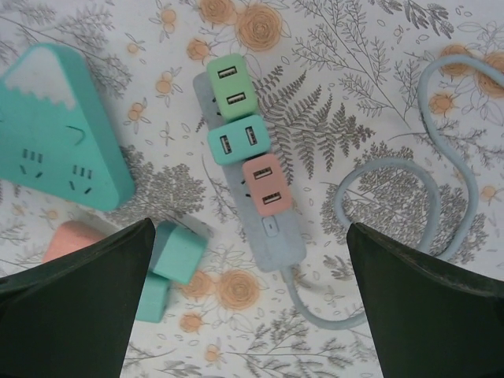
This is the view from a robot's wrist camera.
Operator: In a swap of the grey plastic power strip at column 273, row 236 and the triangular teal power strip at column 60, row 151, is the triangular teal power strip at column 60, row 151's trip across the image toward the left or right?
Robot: Right.
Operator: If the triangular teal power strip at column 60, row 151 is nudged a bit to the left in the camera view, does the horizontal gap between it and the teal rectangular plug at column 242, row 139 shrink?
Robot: No.
